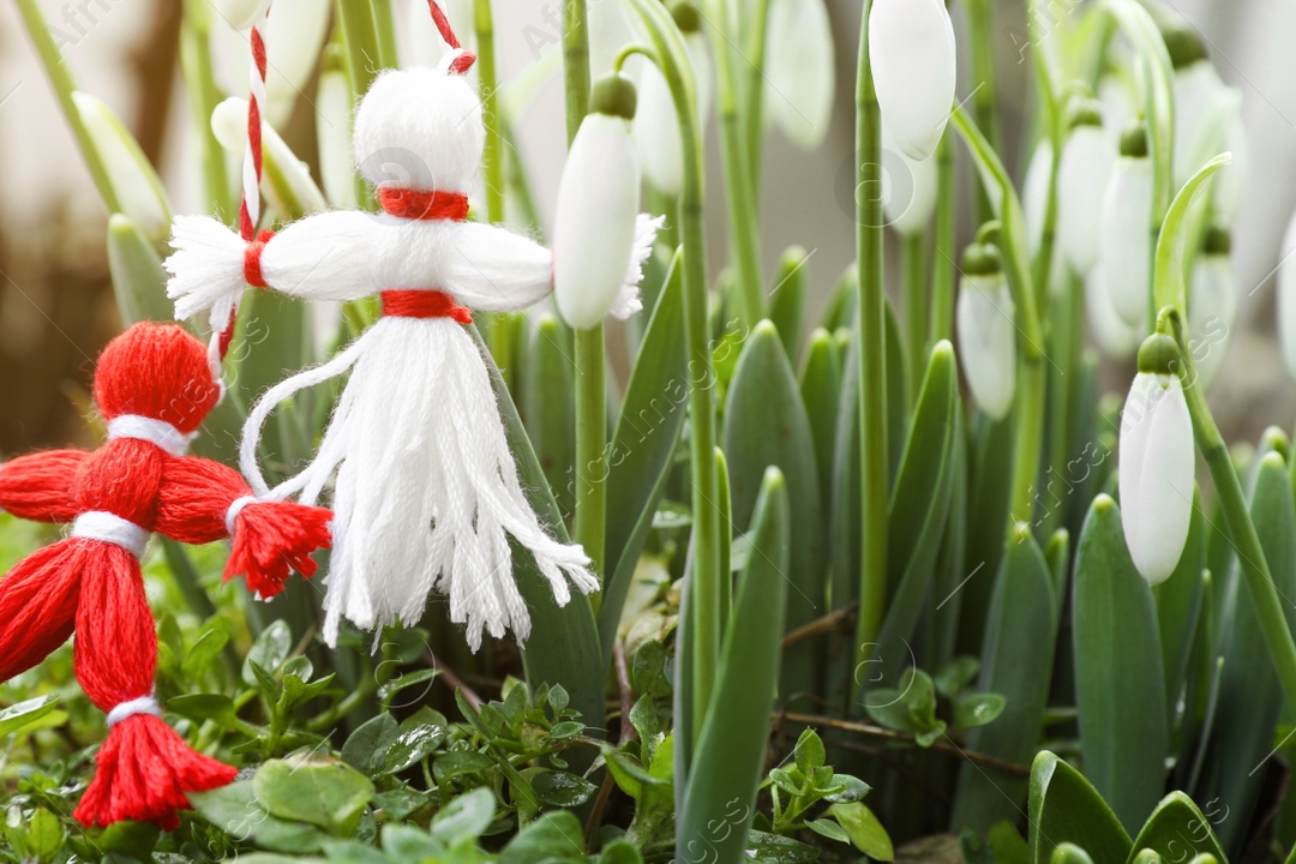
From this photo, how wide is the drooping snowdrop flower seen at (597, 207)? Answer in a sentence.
The physical width of the drooping snowdrop flower seen at (597, 207) comes out to 8 mm.
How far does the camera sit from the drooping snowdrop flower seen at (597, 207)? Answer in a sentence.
The depth of the drooping snowdrop flower seen at (597, 207) is 147 mm.
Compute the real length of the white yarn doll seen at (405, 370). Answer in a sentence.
The span of the white yarn doll seen at (405, 370) along its longest direction is 54 mm.
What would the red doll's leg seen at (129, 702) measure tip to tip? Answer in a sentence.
The estimated length of the red doll's leg seen at (129, 702) is 27 mm.
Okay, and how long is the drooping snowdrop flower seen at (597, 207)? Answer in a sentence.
The longest visible dimension of the drooping snowdrop flower seen at (597, 207) is 23 mm.
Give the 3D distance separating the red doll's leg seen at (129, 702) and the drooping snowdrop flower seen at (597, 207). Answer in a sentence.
The red doll's leg seen at (129, 702) and the drooping snowdrop flower seen at (597, 207) are 66 mm apart.
